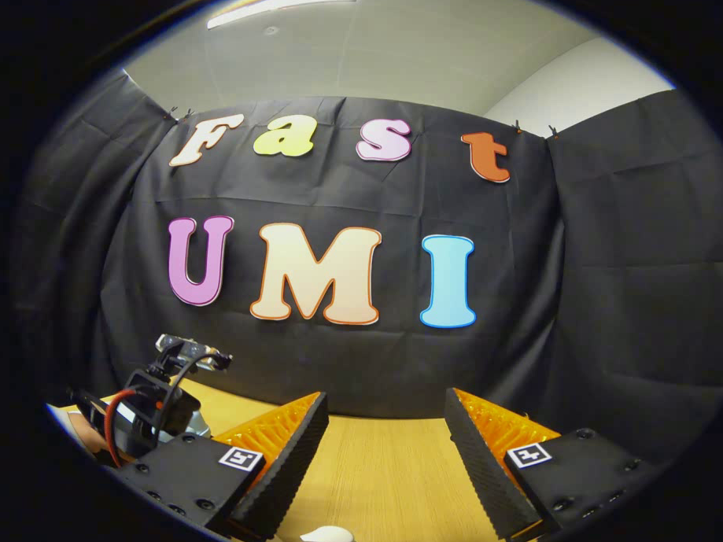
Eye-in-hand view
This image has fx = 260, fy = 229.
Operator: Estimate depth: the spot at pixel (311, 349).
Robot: Somewhere near 718 millimeters.
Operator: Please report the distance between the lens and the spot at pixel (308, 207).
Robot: Depth: 786 millimeters.
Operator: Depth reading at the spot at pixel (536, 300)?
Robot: Roughly 746 millimeters.
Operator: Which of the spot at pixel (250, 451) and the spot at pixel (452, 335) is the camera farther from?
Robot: The spot at pixel (452, 335) is deeper.
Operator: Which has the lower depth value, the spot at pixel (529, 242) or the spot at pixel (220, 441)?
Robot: I'd say the spot at pixel (220, 441).
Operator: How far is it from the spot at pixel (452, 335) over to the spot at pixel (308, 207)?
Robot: Just about 657 millimeters.
